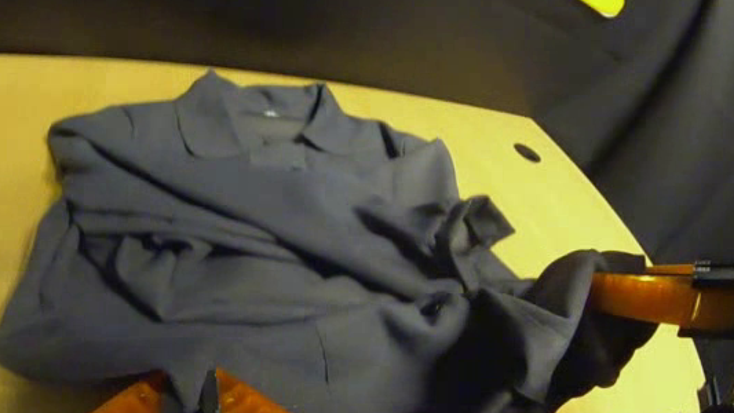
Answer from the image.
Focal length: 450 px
Work out how far the dark grey polo shirt at (x=249, y=255) is from the camera's viewpoint. (in mm) Format: JSON
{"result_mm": 299}
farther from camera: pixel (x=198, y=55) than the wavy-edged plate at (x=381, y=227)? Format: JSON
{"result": null}
What's the 3D distance pixel (x=300, y=309) to pixel (x=278, y=209) (mm)? Format: JSON
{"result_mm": 95}
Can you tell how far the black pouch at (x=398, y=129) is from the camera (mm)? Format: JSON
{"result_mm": null}
Can you tell how far pixel (x=64, y=98) is from the camera (mm)? Format: JSON
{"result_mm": 402}
